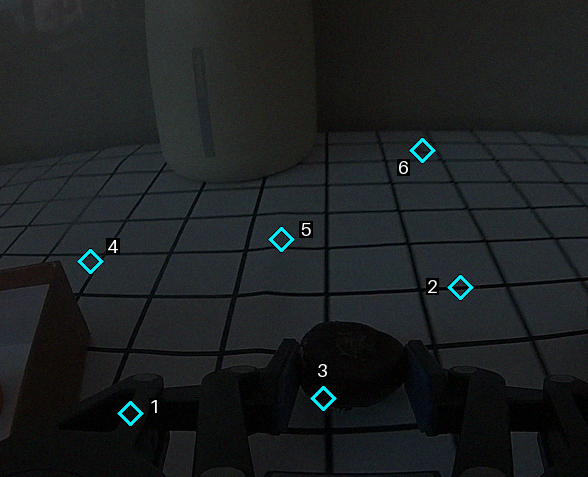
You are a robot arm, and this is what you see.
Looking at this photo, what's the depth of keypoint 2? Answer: 8.4 in
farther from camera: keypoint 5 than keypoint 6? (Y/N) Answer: N
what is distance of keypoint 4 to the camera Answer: 10.3 in
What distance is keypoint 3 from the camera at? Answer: 5.2 in
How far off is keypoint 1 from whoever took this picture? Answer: 3.2 in
